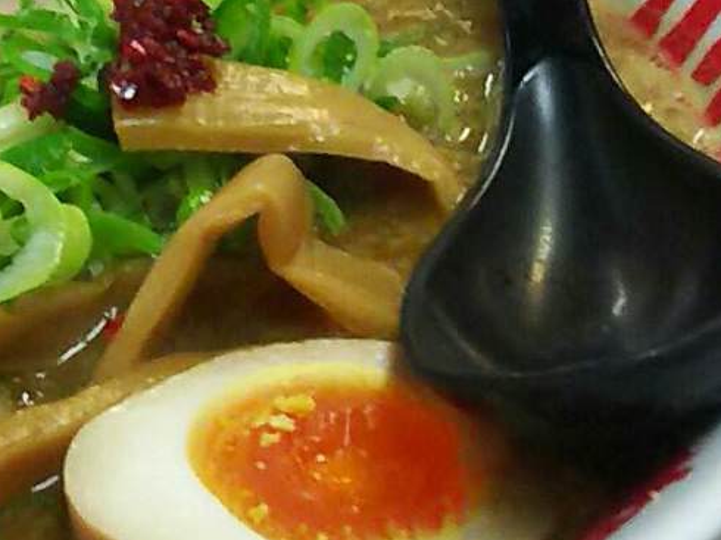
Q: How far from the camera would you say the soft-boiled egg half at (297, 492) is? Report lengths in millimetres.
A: 352 mm
